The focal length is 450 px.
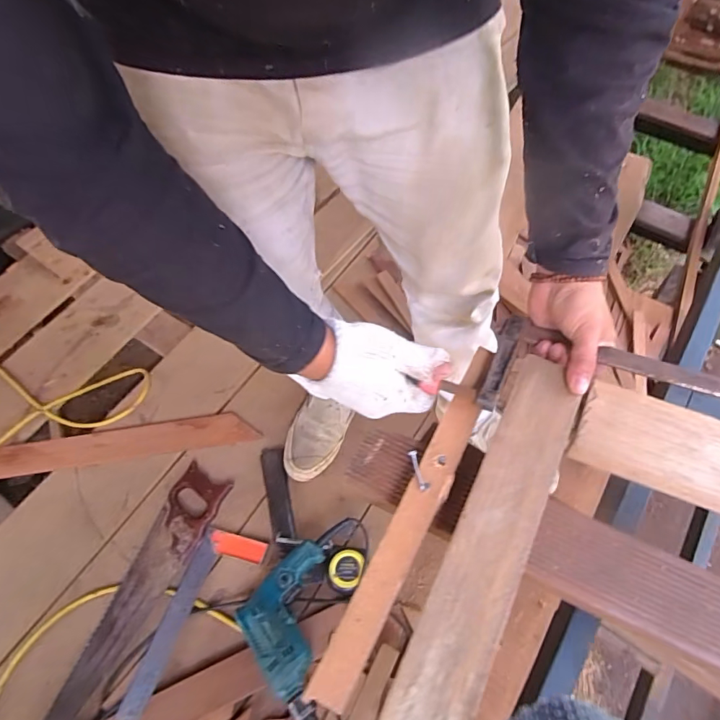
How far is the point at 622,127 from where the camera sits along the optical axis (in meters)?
0.353

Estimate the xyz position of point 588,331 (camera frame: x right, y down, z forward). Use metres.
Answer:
(0.210, -0.025, 0.390)

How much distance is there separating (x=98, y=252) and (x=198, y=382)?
0.761 m

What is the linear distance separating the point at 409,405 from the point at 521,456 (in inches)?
4.39

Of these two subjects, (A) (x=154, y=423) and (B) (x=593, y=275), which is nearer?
(B) (x=593, y=275)

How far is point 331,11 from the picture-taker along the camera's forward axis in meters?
0.351

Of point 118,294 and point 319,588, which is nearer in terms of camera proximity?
point 319,588

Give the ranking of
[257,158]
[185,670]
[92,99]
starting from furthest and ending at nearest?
[185,670] > [257,158] > [92,99]

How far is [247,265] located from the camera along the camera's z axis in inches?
14.74

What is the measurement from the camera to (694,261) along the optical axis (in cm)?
108.1

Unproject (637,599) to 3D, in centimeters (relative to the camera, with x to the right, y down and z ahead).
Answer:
(23.2, 20.1, 33.7)

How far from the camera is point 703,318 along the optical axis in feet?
1.892

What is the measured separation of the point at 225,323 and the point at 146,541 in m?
0.683

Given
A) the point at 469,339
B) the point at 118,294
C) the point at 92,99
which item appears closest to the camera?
the point at 92,99

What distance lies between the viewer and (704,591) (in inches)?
13.06

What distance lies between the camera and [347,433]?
0.927 metres

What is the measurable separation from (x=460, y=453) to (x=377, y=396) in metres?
0.092

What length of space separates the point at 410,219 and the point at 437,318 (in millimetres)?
182

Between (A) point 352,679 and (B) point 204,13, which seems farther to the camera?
(B) point 204,13

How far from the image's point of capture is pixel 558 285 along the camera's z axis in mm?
410

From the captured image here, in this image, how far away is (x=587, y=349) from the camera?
0.388 meters

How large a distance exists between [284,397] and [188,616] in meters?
0.438

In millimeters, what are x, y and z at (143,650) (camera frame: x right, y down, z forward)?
(-357, 488, 767)
